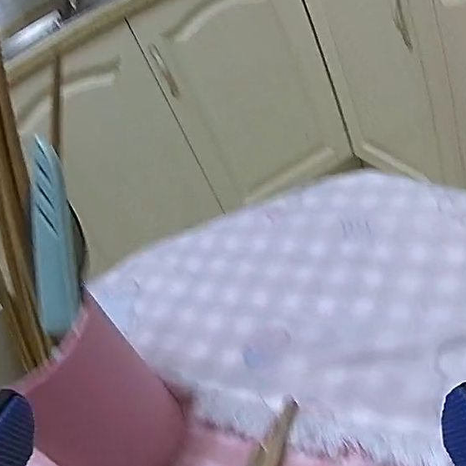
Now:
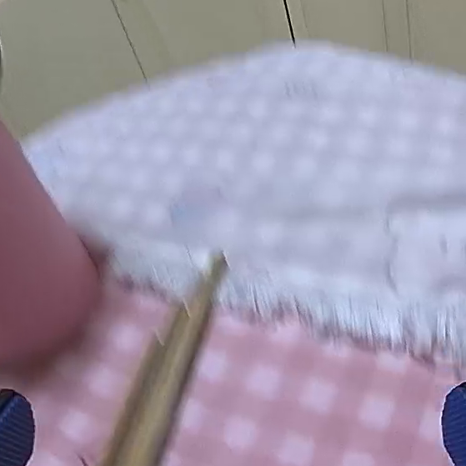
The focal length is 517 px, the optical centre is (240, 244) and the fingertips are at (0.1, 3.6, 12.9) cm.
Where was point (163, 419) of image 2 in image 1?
out of view
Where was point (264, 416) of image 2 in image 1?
out of view
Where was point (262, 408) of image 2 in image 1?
out of view
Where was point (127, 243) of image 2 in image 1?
[208, 390]
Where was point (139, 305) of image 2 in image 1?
[222, 445]
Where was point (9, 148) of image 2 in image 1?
[100, 323]
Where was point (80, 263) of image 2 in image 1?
[166, 408]
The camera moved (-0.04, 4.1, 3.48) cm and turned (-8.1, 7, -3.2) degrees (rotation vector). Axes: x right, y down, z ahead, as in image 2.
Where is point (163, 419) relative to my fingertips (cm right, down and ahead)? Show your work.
Match in image 1: out of view, so can't triangulate
Depth ~ 20.3 cm
Right of the camera ~ -3.2 cm
Down from the camera ~ 7.2 cm
From the fingertips = (right, down, depth) - fingertips = (-3.2, 7.2, 20.3) - (0.1, 3.6, 12.9) = (-3.3, 3.6, 7.4) cm
Would closing now pinch that exact spot? no
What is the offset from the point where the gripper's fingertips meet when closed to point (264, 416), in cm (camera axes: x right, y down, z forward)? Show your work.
Match in image 1: out of view, so can't triangulate
Depth ~ 19.7 cm
Right of the camera ~ 1.0 cm
Down from the camera ~ 6.8 cm
From the fingertips = (right, down, depth) - fingertips = (1.0, 6.8, 19.7) - (0.1, 3.6, 12.9) = (0.9, 3.2, 6.8) cm
Would closing now pinch that exact spot? no
